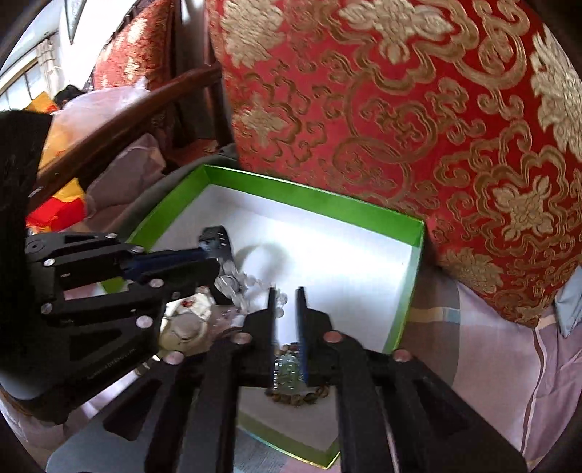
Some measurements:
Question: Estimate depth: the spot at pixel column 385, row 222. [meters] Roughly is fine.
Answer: 0.20 m

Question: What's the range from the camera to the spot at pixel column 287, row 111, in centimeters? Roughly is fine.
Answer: 16 cm

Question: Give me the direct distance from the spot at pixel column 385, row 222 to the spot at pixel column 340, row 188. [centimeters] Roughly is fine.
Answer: 5 cm

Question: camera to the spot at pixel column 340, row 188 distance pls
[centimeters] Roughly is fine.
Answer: 20 cm

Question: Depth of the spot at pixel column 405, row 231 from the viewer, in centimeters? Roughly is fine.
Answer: 19 cm

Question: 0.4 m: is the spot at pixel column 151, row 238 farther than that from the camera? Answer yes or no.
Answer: No

